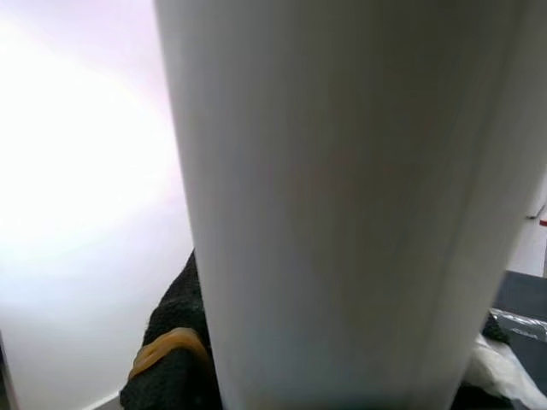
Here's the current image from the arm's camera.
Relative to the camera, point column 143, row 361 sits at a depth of 6.7 cm.
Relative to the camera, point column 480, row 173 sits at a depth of 4.9 cm.
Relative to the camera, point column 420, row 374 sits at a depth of 6.2 cm.
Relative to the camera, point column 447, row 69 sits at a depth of 4.4 cm.
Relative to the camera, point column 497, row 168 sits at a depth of 4.9 cm.
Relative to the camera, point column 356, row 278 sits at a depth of 5.5 cm.
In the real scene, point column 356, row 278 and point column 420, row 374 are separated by 2.5 cm, point to point.
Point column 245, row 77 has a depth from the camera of 4.8 cm.
